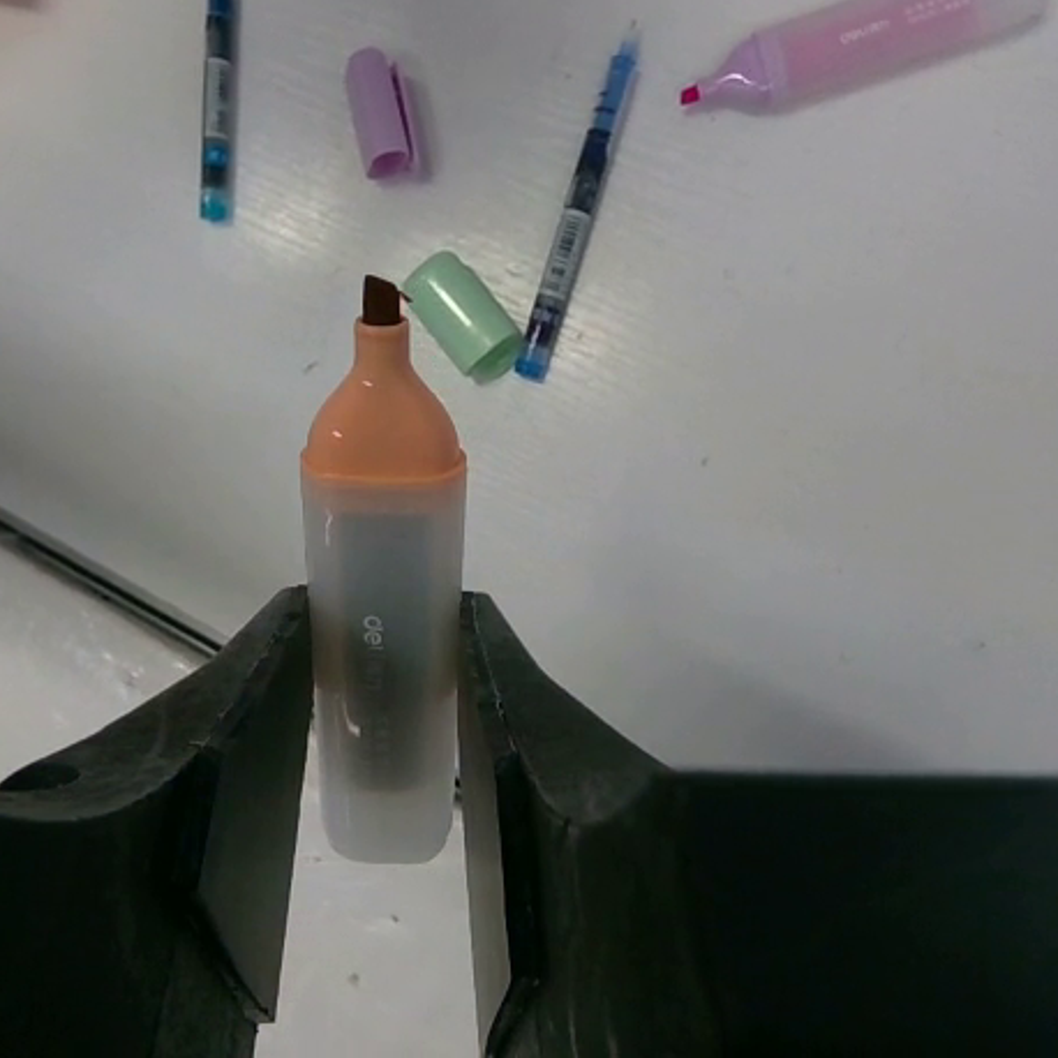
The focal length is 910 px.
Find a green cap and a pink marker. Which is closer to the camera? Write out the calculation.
Green cap: at (458, 308), depth ≈ 30.7 cm
Pink marker: at (932, 17), depth ≈ 27.5 cm
Compare the depths: 27.5 < 30.7
Answer: pink marker
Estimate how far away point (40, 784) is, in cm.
7.2
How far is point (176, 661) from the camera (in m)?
0.350
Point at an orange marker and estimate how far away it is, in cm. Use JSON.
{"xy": [382, 458], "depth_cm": 12.3}
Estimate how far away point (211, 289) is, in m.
0.350
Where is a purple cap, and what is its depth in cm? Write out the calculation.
Location: (382, 109)
Edge pixels: (367, 48), (395, 175)
Size in pixels = √((395 − 367)² + (175 − 48)²) = 130 px
Actual size ≈ 4.3 cm
Distance from the camera = focal length × actual size / size in pixels = 910 × 4.3 / 130 = 30.1 cm
